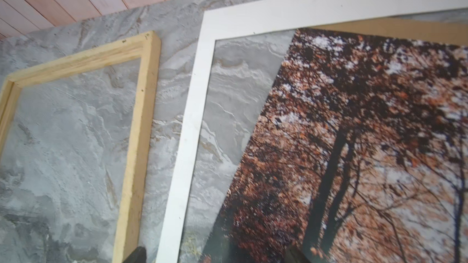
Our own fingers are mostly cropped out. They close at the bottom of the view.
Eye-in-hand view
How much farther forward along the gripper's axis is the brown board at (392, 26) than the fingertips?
0.143 m
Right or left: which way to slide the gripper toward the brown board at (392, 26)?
right
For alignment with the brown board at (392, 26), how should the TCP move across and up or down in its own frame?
0.172 m right, then 0.108 m up
